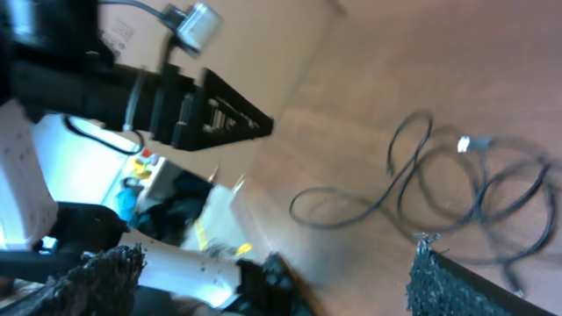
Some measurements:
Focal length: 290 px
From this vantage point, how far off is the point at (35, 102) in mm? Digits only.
229

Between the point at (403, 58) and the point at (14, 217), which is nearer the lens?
point at (14, 217)

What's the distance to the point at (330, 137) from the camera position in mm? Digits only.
732

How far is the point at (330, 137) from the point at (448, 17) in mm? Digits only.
361

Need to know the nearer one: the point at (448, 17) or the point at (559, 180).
point at (559, 180)

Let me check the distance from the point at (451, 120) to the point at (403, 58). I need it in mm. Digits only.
242

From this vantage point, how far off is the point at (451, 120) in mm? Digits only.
480

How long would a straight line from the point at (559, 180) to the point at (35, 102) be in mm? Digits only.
543

